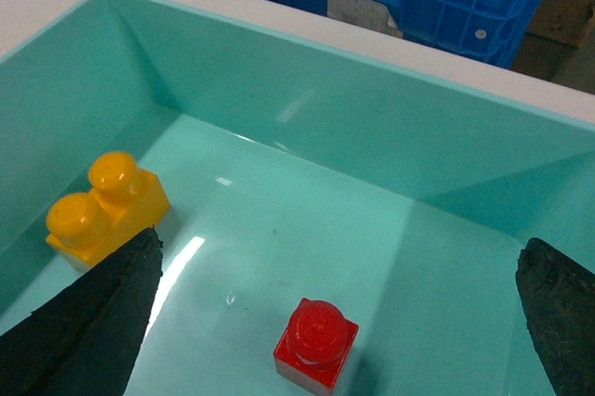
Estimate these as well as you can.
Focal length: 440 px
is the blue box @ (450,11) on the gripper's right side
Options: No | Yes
Yes
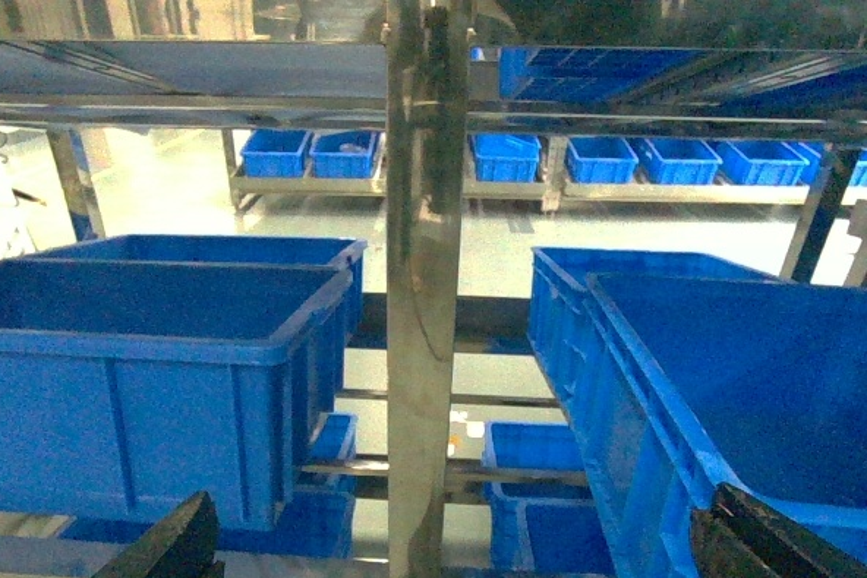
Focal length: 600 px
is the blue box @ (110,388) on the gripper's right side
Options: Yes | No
No
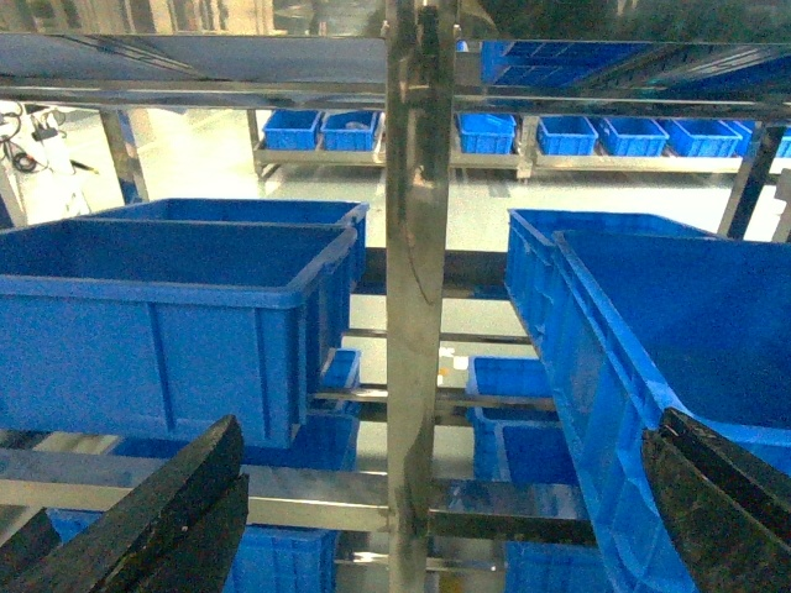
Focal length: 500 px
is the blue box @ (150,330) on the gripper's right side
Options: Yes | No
No
